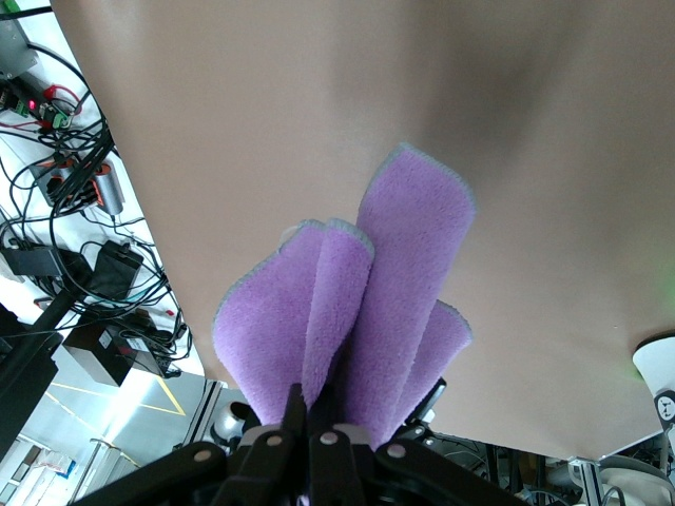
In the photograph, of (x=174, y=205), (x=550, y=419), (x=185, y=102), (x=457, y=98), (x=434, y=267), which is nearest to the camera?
(x=434, y=267)

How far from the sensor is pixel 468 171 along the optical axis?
53.6 centimetres

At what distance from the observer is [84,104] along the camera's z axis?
0.609 meters

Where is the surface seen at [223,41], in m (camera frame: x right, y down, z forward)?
(-0.138, -0.251, 0.477)

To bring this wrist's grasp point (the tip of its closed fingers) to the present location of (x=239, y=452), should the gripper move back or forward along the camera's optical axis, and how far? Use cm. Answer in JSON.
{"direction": "back", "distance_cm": 4.6}

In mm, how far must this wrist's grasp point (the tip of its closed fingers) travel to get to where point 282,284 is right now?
53

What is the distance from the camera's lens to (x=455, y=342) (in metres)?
0.199

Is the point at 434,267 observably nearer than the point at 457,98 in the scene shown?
Yes

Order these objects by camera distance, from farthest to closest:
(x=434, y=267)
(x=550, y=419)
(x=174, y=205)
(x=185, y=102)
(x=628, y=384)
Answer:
(x=550, y=419) > (x=628, y=384) > (x=174, y=205) > (x=185, y=102) > (x=434, y=267)

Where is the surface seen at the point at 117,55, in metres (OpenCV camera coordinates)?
(-0.287, -0.257, 0.520)

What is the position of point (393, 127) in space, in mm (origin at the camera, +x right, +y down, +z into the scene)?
(68, -161, 513)

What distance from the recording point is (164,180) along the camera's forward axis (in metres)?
0.676

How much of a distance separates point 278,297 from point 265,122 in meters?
0.425

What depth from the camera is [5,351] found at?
85.9 cm

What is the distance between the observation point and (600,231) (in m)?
0.559

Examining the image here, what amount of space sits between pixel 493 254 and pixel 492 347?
0.279m

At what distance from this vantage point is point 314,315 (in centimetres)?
16.3

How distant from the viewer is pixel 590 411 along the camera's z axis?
0.938 m

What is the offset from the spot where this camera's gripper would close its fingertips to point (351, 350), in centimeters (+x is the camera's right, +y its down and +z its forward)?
(1.6, -2.0, 0.4)

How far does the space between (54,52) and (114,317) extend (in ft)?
2.134

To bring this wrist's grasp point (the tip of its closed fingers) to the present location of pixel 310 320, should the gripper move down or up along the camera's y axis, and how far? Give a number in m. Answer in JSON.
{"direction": "up", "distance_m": 0.033}

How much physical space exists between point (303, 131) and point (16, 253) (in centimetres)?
79.0

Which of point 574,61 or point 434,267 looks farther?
point 574,61

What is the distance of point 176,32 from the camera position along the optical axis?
1.577 feet

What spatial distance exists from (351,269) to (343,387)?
0.157 ft

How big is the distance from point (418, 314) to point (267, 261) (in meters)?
0.073
